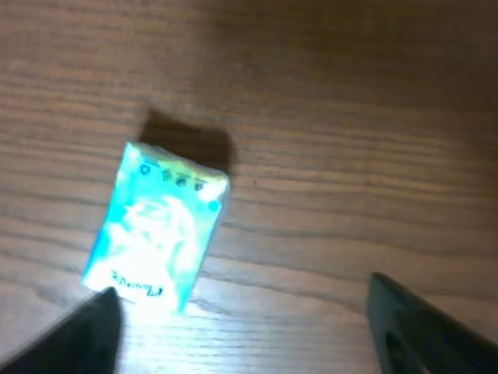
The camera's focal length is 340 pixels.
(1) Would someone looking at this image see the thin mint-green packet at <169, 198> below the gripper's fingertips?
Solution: No.
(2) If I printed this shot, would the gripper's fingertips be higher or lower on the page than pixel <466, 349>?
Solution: Higher.
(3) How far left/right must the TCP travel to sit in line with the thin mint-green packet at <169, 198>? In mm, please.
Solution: Left by 30 millimetres.
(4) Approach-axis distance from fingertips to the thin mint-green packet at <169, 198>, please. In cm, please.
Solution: 6.5 centimetres.
